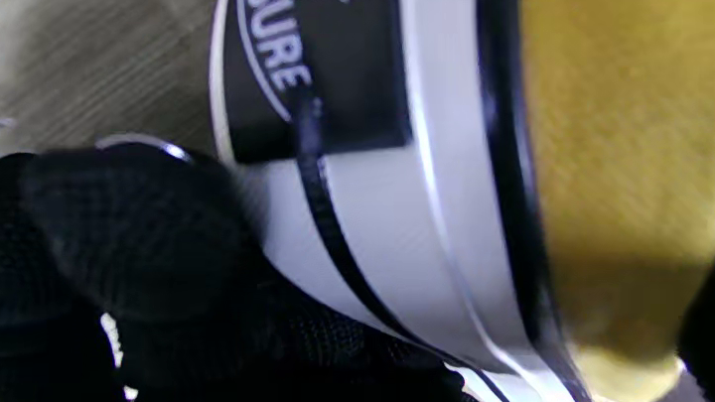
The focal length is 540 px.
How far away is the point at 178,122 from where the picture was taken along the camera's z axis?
3.71 inches

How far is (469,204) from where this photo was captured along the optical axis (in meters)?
0.055

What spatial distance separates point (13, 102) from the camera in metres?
0.074

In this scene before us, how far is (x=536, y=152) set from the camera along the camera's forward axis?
52mm

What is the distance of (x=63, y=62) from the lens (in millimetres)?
75

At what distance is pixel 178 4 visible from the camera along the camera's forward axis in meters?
0.079

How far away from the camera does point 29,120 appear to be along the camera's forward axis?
0.255 feet

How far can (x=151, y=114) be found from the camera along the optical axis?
90 mm

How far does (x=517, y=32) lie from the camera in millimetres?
50
